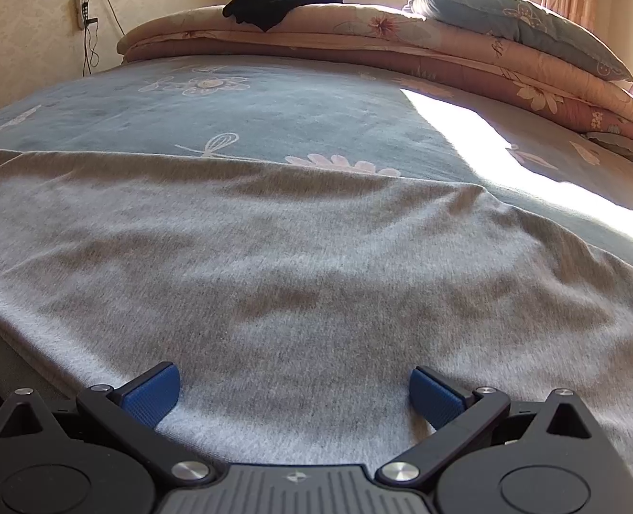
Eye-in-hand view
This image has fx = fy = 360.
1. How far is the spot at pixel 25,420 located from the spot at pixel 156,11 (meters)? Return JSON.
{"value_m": 2.460}
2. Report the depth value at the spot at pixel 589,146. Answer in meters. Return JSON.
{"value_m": 0.637}
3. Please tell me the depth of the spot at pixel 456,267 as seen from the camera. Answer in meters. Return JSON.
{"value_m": 0.204}
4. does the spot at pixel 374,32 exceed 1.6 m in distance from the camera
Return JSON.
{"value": false}
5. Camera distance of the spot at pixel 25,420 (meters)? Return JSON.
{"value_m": 0.059}
